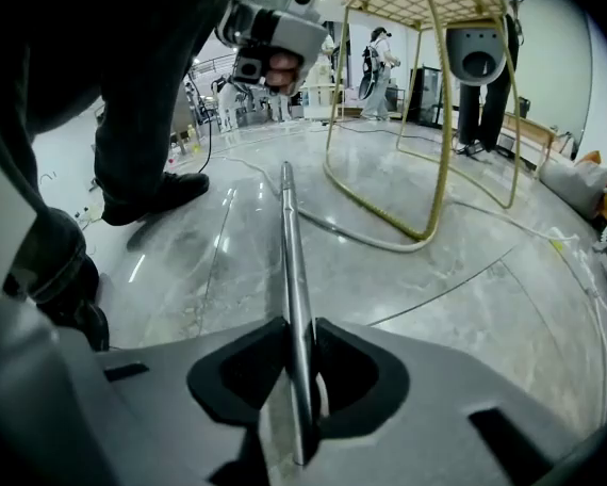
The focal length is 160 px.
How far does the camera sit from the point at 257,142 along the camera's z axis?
0.90 m

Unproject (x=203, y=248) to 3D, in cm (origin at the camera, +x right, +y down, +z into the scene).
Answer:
(-15.3, 1.0, 22.4)

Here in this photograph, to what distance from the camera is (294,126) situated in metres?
1.47

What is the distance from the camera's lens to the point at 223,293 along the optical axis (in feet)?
0.55

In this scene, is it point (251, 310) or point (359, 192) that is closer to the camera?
point (251, 310)

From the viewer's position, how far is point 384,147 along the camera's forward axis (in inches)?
23.64

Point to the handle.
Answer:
[289, 248]

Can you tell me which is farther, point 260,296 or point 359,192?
point 359,192

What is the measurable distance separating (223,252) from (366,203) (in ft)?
0.81

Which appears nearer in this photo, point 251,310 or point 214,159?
point 251,310

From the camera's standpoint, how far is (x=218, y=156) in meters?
0.73

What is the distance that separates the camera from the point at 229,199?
0.33 m

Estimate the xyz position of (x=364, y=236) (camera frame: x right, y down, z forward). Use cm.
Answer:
(8.3, -0.9, 21.2)

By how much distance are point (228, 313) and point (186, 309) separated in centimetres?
5.5

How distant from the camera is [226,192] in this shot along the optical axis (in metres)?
0.36

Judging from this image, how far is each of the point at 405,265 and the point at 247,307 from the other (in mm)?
185

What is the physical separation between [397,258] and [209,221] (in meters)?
0.32

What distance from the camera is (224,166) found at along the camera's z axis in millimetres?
546
